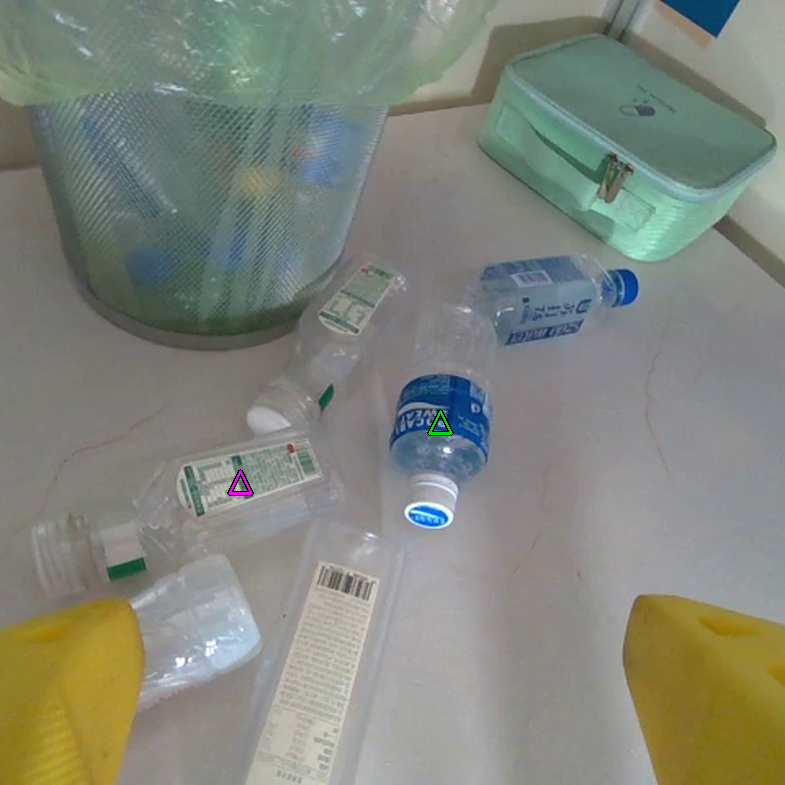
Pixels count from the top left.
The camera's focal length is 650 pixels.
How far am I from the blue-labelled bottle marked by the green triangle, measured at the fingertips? 30.3 centimeters
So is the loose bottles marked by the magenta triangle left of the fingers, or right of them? left
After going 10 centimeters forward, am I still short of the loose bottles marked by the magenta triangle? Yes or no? yes
